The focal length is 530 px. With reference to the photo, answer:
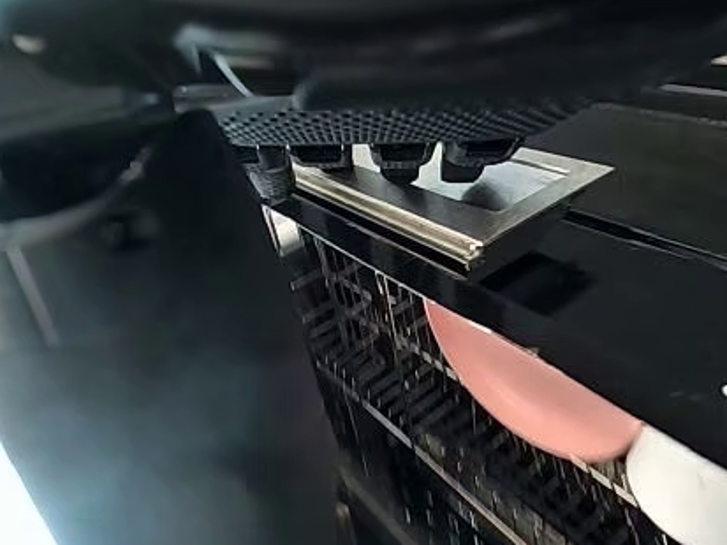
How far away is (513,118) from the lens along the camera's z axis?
0.07m

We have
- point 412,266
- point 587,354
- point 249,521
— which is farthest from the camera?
point 412,266

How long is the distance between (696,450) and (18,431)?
10.7 centimetres

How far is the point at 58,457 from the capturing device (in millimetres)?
65

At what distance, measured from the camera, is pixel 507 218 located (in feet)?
0.48

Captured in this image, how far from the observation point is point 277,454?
70 mm

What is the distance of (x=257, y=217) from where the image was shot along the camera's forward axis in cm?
6.9

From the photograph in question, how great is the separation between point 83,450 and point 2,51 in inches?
1.73

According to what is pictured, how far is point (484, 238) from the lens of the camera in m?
0.14

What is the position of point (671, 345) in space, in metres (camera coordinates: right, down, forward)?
(0.069, 0.017, 0.119)

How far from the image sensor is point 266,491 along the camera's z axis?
2.73 inches

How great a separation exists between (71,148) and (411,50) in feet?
0.12

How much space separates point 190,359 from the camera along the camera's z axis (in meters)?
0.06

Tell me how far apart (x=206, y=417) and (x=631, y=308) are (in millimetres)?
110

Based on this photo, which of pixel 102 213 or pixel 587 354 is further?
pixel 587 354

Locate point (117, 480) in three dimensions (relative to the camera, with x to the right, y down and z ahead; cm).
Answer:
(-3.0, 2.6, 6.4)

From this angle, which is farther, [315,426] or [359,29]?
[315,426]

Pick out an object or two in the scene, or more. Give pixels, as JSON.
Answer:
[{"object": "cup", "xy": [710, 505]}, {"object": "bowl", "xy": [525, 391]}]
